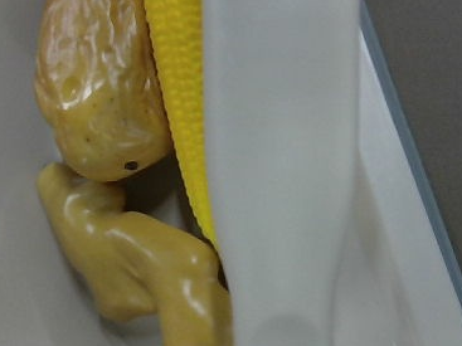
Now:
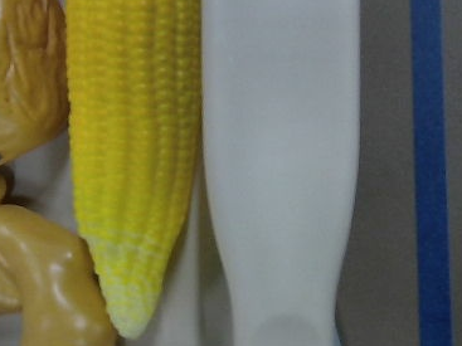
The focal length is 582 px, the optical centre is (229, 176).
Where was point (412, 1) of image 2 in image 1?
out of view
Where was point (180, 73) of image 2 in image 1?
hidden
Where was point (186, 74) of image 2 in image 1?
hidden
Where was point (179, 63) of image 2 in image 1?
hidden
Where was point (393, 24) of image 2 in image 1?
out of view
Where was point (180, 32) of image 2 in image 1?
hidden
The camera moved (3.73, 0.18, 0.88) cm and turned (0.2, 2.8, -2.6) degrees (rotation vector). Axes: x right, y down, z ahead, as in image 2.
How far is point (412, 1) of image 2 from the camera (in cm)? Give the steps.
Match in image 1: out of view, so can't triangulate
Estimated depth ≈ 20.5 cm
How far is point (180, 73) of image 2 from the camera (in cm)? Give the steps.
Match in image 1: hidden, so can't triangulate
Estimated depth ≈ 19.2 cm
